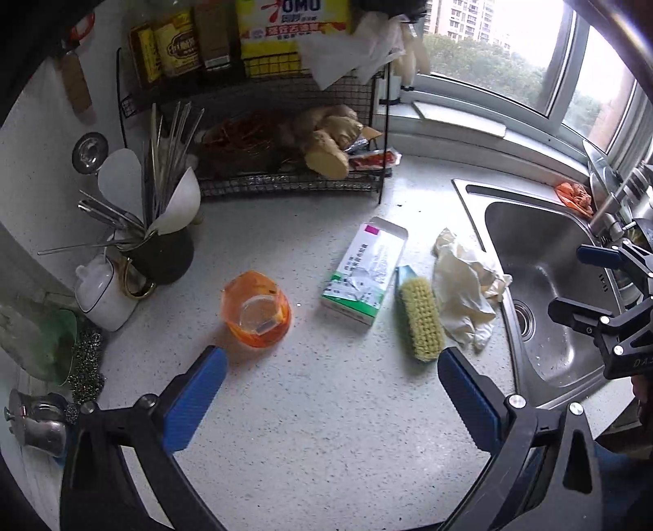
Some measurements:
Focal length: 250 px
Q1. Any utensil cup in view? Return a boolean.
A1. true

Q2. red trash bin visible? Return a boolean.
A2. false

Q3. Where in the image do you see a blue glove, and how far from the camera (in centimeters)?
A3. I can't tell, because I don't see any blue glove.

